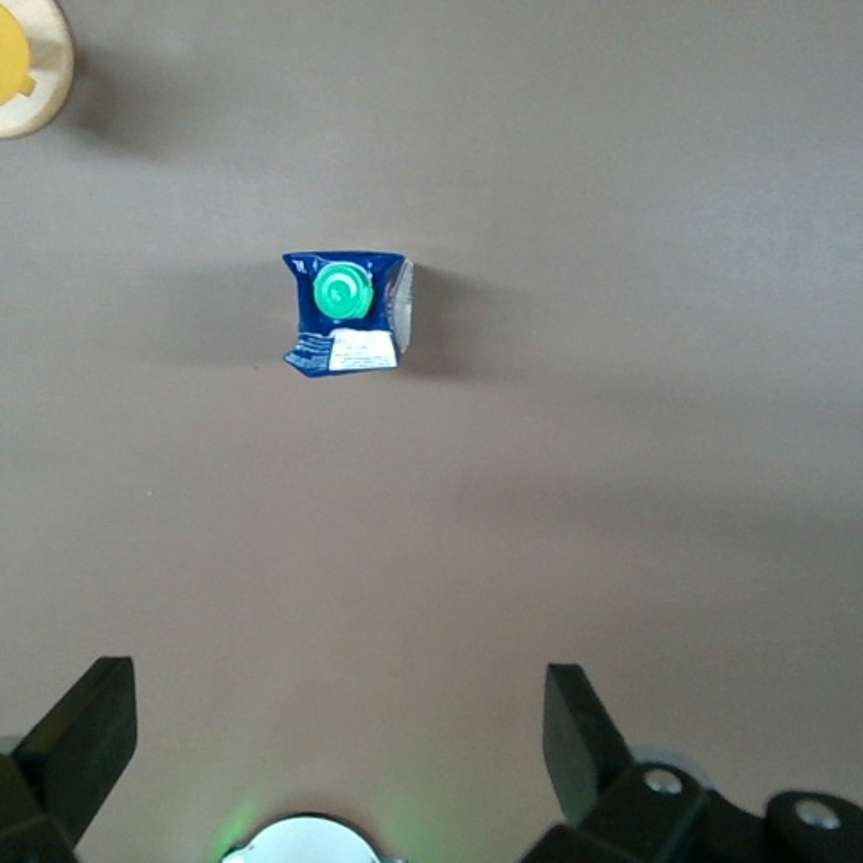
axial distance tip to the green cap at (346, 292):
24.2 centimetres
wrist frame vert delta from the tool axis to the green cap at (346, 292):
Up 12.5 centimetres
